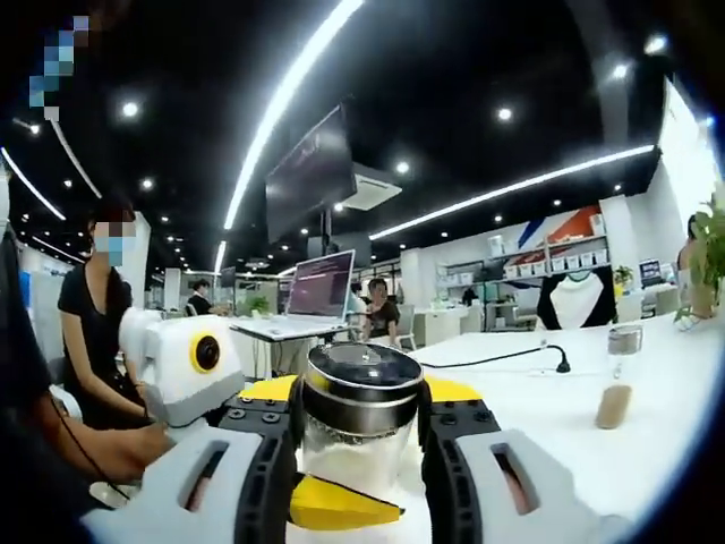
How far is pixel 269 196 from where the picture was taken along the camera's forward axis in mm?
1054

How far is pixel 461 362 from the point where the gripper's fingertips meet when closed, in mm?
591

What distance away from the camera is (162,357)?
9.6 cm

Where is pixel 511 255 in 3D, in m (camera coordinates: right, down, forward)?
(3.269, -0.361, 4.429)

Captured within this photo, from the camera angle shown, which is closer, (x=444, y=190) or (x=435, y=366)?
(x=435, y=366)

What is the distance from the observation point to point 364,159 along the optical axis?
3.091 m

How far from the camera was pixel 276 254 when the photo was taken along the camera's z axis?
571.5 cm

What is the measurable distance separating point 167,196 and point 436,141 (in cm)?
459.8

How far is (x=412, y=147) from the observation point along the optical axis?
2851mm

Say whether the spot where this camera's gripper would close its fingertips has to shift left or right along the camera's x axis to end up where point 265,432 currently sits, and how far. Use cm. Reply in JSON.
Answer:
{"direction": "left", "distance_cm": 4.1}

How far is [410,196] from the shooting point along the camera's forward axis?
4.161 m

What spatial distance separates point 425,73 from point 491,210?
3.788 m

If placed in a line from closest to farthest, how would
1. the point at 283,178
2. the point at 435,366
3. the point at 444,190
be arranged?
1. the point at 435,366
2. the point at 283,178
3. the point at 444,190

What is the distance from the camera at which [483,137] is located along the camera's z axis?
249.3 centimetres

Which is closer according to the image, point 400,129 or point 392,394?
point 392,394

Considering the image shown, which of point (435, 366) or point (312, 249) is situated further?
point (312, 249)

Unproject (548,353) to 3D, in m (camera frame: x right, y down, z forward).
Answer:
(0.541, 0.232, 0.499)

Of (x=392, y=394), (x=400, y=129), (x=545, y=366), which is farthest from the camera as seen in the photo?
(x=400, y=129)

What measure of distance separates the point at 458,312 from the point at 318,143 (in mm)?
3315

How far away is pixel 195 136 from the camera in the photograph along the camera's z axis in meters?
2.099

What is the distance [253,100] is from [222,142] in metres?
0.838

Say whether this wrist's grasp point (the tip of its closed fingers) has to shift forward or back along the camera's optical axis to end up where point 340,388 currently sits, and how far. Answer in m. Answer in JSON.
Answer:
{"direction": "back", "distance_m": 0.045}

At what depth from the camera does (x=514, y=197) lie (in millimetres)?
4005

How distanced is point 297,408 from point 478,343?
92.1cm

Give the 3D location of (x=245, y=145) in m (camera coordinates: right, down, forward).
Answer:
(-1.481, -1.634, 2.519)

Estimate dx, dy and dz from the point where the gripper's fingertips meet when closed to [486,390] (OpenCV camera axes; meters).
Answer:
(0.231, 0.172, 0.245)

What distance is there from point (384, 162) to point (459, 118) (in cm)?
128.6
